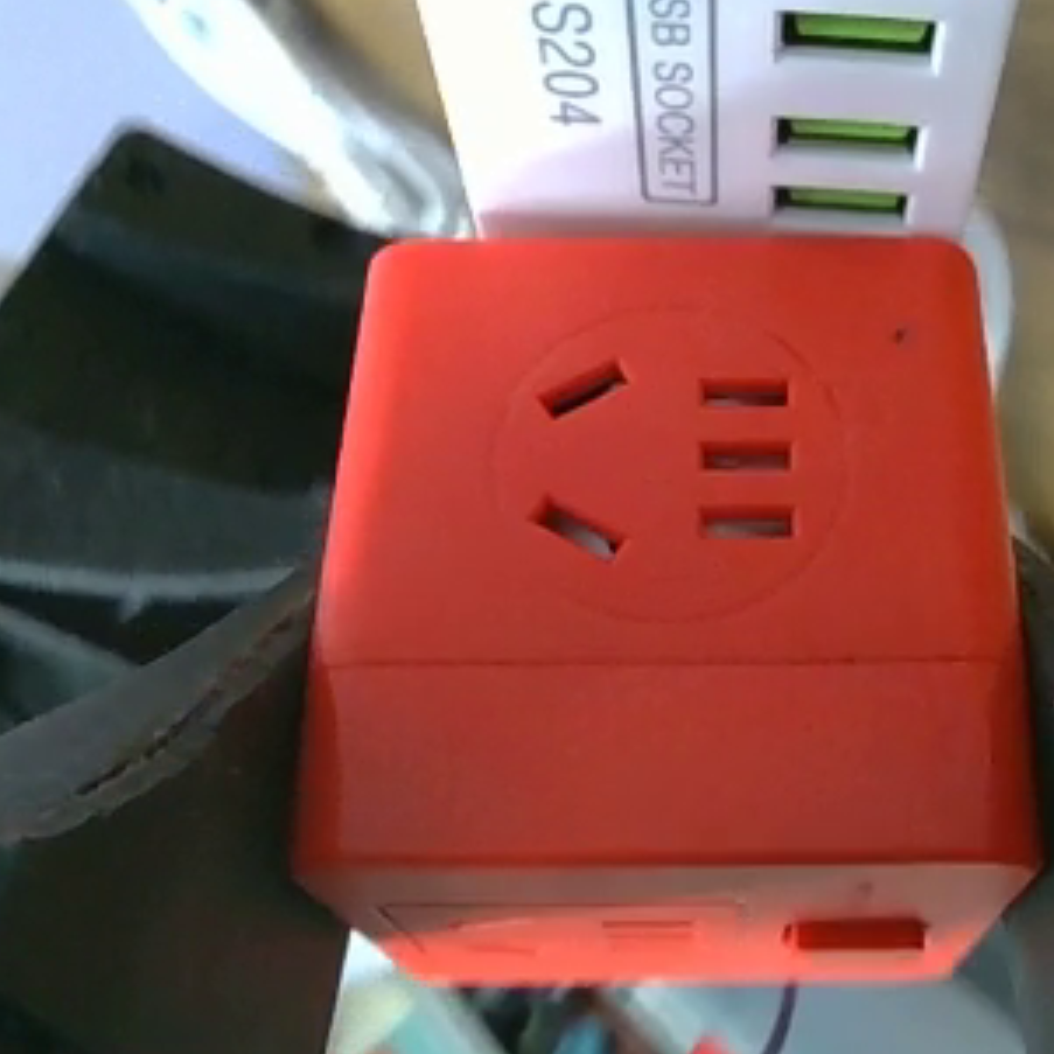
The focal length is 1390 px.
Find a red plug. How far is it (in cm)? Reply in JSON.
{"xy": [670, 667], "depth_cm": 10.6}
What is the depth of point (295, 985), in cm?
10.9
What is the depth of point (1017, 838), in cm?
10.3
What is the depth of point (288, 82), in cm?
49.2
